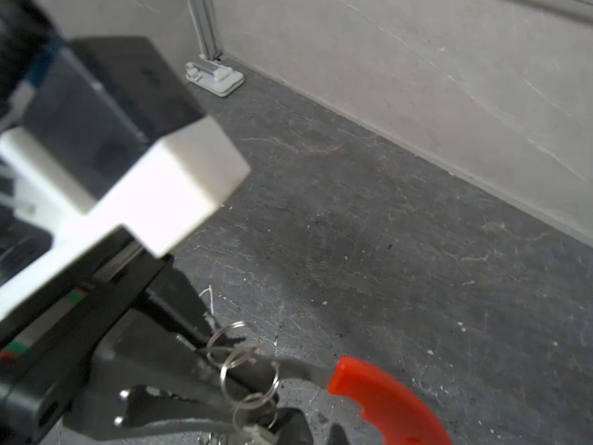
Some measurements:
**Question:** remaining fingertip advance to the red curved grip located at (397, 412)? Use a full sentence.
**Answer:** Along the tool axis, the red curved grip located at (397, 412) sits beyond the tool tip by 3.2 centimetres.

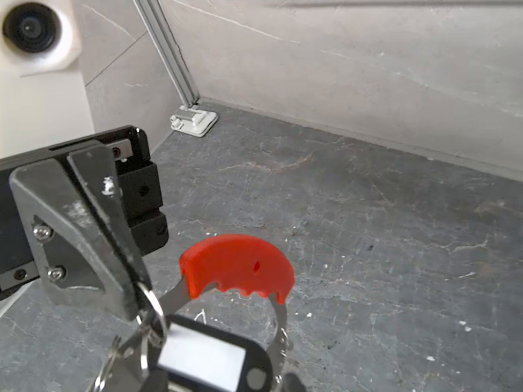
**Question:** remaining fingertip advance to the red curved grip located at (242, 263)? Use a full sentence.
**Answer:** Along the tool axis, the red curved grip located at (242, 263) sits beyond the tool tip by 4.8 centimetres.

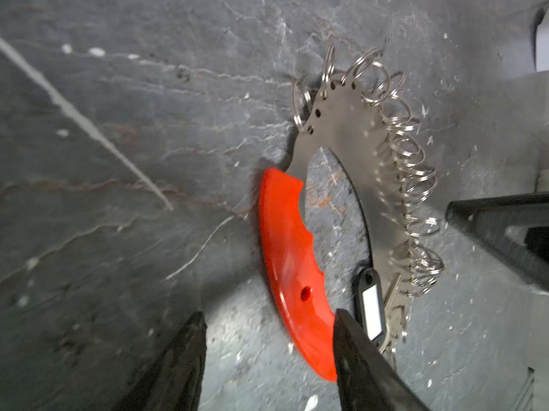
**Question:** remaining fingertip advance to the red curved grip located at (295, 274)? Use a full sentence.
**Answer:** Along the tool axis, the red curved grip located at (295, 274) sits beyond the tool tip by 2.6 centimetres.

